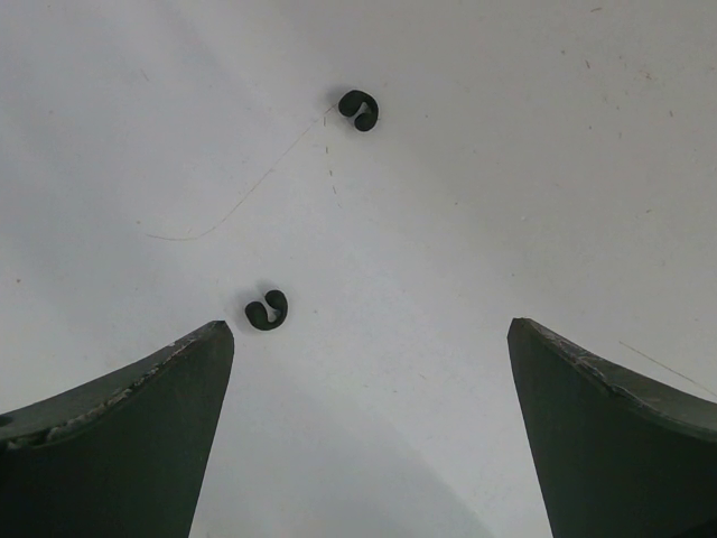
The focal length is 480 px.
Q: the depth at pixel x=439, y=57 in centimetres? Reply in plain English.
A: About 31.6 centimetres from the camera.
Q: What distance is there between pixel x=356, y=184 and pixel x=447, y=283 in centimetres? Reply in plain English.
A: Best guess: 8.7 centimetres.
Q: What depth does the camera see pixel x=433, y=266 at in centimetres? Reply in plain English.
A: 30.9 centimetres, roughly.
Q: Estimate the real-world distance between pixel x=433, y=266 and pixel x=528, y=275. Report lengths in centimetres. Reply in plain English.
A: Around 6.1 centimetres, point to point.
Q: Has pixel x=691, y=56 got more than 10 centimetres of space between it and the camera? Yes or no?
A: Yes
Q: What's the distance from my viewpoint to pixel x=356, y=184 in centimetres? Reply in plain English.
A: Around 31.5 centimetres.
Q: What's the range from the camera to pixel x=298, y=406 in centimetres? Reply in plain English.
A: Approximately 31.1 centimetres.
